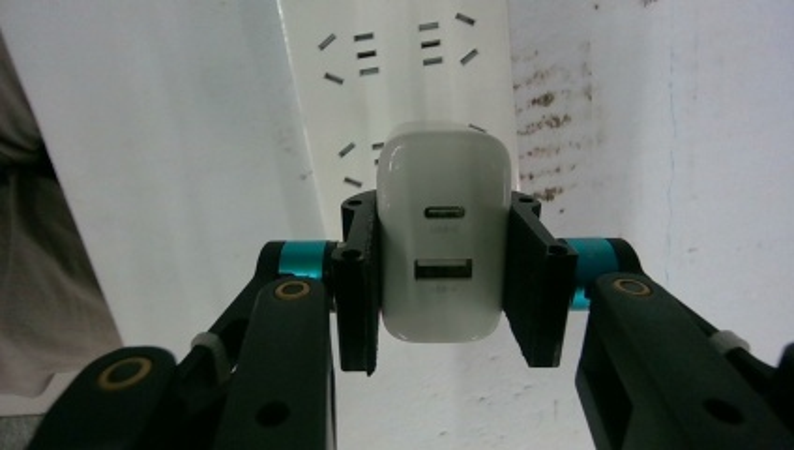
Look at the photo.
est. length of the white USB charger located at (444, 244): 2in
